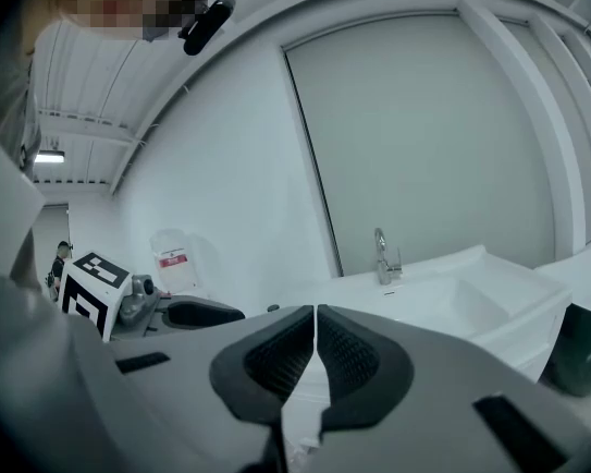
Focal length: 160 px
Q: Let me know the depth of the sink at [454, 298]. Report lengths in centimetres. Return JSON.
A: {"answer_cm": 45.5}
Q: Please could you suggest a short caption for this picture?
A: Gripper facing a white washbasin
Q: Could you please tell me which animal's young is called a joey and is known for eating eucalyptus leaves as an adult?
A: That animal is the koala.
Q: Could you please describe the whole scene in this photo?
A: This is a wide, distorted view from a gripper in a pale room with a ribbed ceiling and a bright light. A white basin with a shiny tap stands by the wall on the right, below a large grey-green panel. On the left there is another gripper-like device with a black-and-white marker, and a person is visible in the background.
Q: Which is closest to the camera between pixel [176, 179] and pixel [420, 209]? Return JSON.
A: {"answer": "pixel [420, 209]"}
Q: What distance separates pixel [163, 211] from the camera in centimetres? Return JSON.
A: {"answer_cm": 141.2}
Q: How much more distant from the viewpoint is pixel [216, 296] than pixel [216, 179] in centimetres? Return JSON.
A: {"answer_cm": 16.1}
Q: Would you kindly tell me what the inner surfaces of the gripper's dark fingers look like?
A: They are black with a fine, ridged or grid-like texture.
